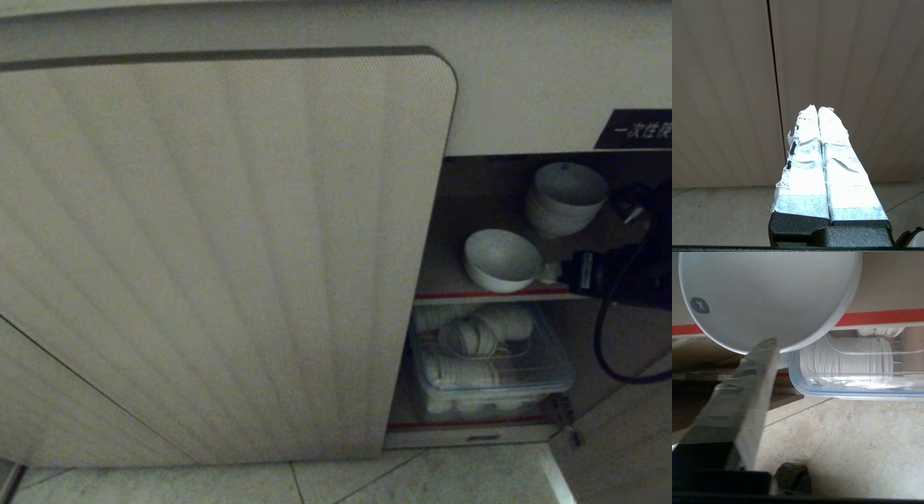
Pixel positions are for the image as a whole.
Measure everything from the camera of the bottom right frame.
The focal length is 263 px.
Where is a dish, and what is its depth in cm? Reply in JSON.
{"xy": [768, 280], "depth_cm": 19.9}
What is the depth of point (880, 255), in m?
0.199
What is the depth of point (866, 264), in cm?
20.2
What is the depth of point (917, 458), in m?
0.648
